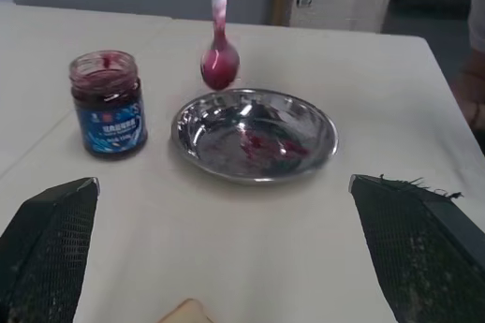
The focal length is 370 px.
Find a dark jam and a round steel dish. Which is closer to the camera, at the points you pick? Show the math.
Dark jam: pixel (105, 80), depth ≈ 28.0 cm
Round steel dish: pixel (248, 136), depth ≈ 34.6 cm
Comparison: 28.0 < 34.6
Closer to the camera: dark jam
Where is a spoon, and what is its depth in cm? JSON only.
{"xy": [219, 66], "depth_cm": 28.1}
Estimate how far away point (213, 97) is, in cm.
35.9
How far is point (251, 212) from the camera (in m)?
0.27
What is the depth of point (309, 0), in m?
0.28
